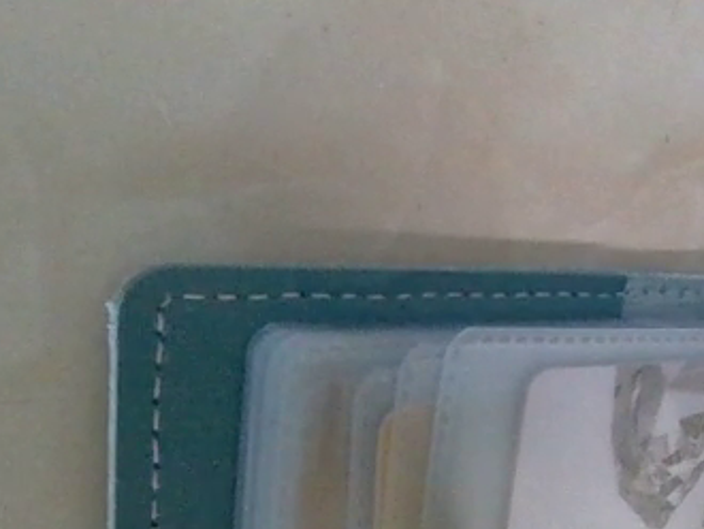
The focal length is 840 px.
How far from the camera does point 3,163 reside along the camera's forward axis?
0.242 feet

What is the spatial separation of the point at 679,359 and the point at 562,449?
0.019 m

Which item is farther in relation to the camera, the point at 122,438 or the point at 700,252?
the point at 700,252

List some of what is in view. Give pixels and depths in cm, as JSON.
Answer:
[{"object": "white credit card", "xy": [649, 502], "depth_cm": 10.0}]

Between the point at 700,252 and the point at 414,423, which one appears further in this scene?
the point at 700,252

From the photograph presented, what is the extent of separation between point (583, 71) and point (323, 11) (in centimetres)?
3.1

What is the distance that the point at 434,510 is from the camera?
0.290ft

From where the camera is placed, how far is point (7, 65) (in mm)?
73

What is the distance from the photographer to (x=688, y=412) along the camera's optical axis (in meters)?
0.100

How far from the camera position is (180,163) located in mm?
79

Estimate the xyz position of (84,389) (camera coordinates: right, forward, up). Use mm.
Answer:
(-24, 80, -12)

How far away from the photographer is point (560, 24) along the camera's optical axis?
9.2 cm

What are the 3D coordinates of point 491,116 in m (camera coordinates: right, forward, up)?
(0.015, 0.091, 0.016)

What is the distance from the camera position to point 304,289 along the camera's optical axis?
8.5cm

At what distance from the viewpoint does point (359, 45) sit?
0.275ft

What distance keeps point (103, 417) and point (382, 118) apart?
0.129 feet

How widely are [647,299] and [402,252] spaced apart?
3.6cm
